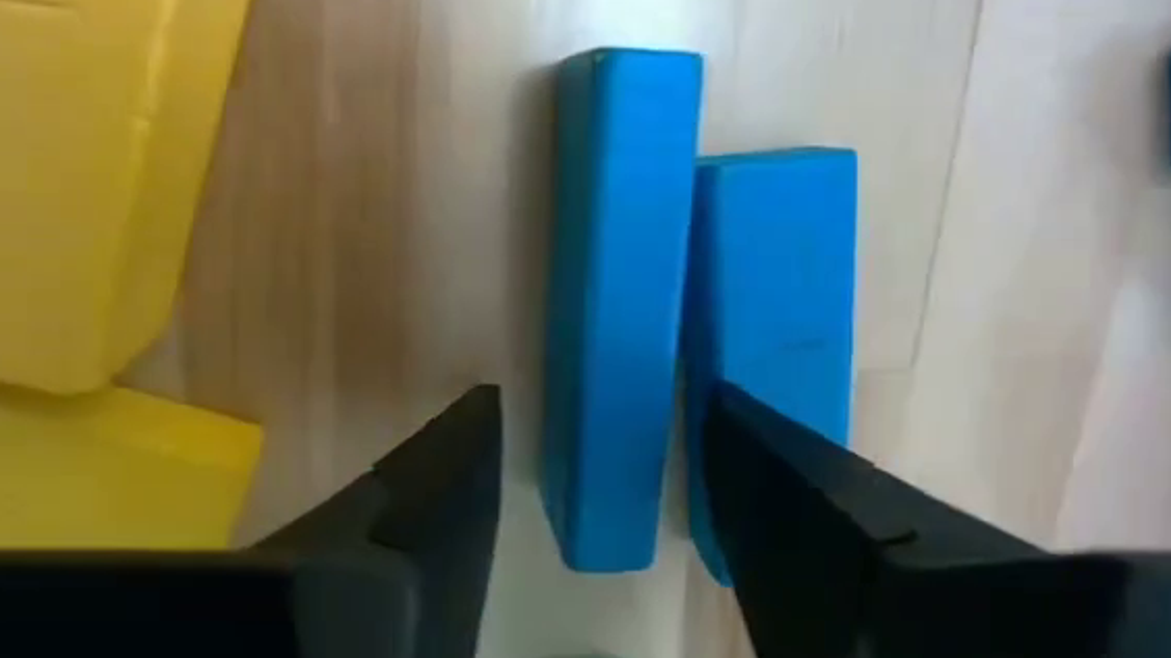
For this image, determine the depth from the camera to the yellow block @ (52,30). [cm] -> approx. 6.7 centimeters
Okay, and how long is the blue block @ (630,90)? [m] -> approx. 0.076 meters
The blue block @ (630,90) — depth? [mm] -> approx. 86 millimeters
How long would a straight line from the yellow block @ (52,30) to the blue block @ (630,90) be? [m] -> approx. 0.063 meters
